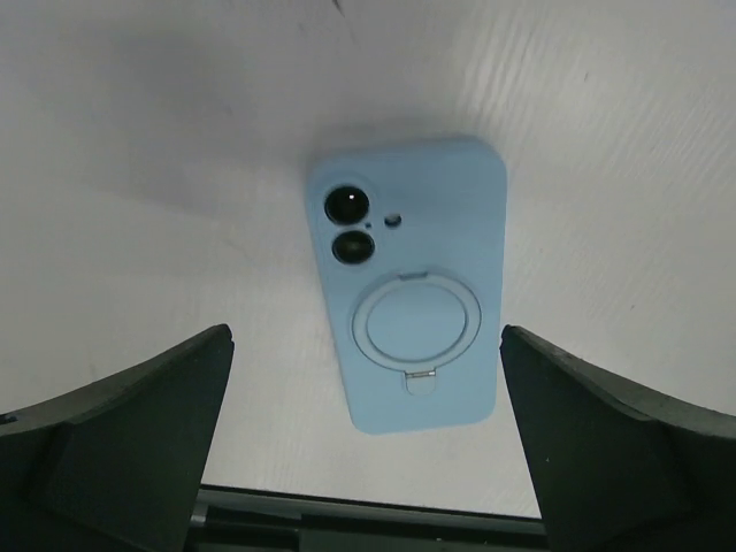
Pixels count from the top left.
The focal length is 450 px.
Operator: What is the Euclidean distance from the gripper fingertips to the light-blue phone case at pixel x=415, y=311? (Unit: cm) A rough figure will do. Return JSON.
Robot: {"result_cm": 5}
